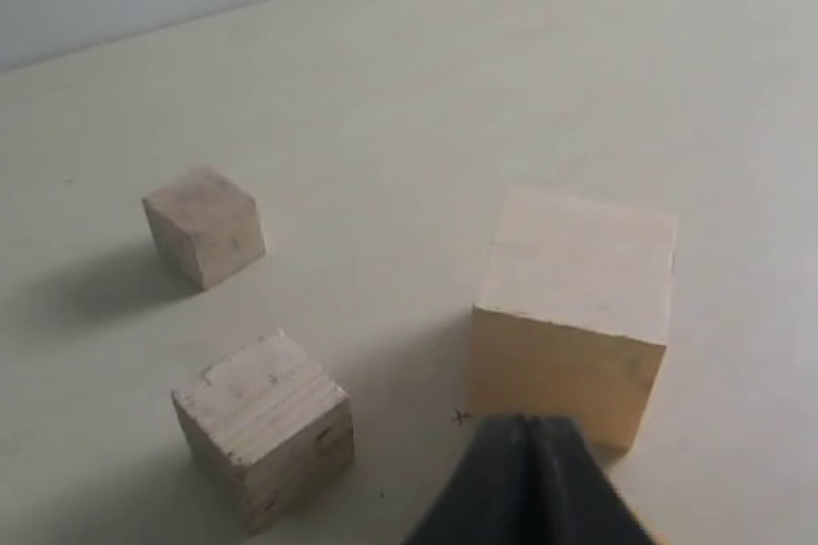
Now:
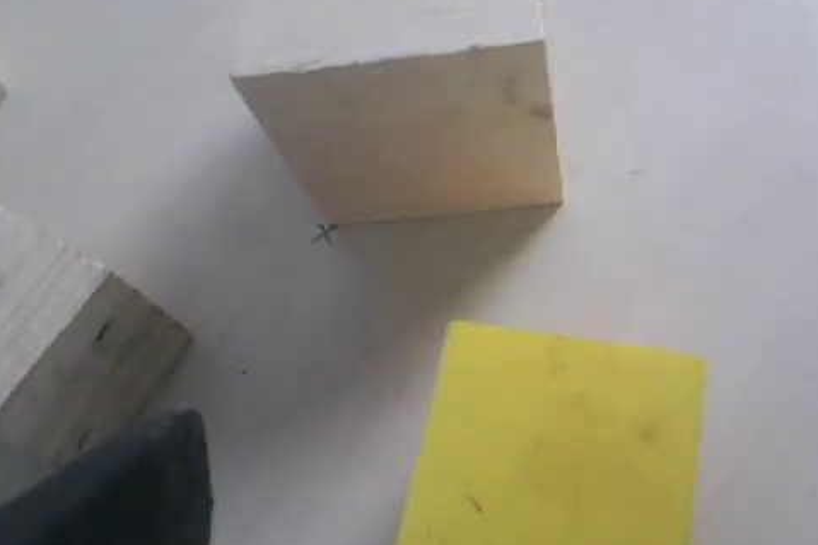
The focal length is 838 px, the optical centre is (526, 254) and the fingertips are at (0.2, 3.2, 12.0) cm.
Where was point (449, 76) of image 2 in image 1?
[602, 348]
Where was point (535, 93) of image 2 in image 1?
[647, 374]
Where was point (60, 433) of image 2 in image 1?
[266, 493]
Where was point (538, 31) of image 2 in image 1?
[664, 340]
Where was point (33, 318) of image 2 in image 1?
[292, 410]
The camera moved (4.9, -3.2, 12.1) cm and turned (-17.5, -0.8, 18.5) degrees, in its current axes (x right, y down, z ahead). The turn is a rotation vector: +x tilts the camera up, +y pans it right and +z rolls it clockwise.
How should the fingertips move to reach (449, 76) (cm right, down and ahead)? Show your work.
Match in image 1: (602, 348)
Lens distortion: small
With the camera's turn undone = (602, 348) rotated by (17.5, 0.8, -18.5) degrees = (600, 62)
Shift in x = 600 - 449 = 151 px
Pixels from centre = 600 - 526 = 74 px
Depth = (focal length * move right - pixels from centre * move ahead) / shift = (838 * 4.9 - 74 * 12.1) / 151 = (4106.2 - 895.4) / 151 = 3210.8 / 151 = 21.3 cm
Right of the camera = (x - centre x) * depth / focal length = (449 - 526) * 21.3 / 838 = -2.0 cm
Down from the camera = (y - centre y) * depth / focal length = (76 - 254) * 21.3 / 838 = -4.5 cm
Offset = (right, down, depth) - fingertips = (-2.0, -4.5, 21.3) - (0.2, 3.2, 12.0) = (-2.2, -7.7, 9.3) cm
Is that point where the fingertips would close? no
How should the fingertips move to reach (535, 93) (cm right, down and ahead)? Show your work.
Match in image 1: (647, 374)
Lens distortion: small
With the camera's turn undone = (647, 374) rotated by (17.5, 0.8, -18.5) degrees = (651, 73)
Shift in x = 651 - 535 = 116 px
Pixels from centre = 651 - 526 = 125 px
Depth = (focal length * move right - pixels from centre * move ahead) / shift = (838 * 4.9 - 125 * 12.1) / 116 = (4106.2 - 1512.5) / 116 = 2593.7 / 116 = 22.4 cm
Right of the camera = (x - centre x) * depth / focal length = (535 - 526) * 22.4 / 838 = 0.2 cm
Down from the camera = (y - centre y) * depth / focal length = (93 - 254) * 22.4 / 838 = -4.3 cm
Offset = (right, down, depth) - fingertips = (0.2, -4.3, 22.4) - (0.2, 3.2, 12.0) = (0.0, -7.5, 10.4) cm
Is that point where the fingertips would close? no
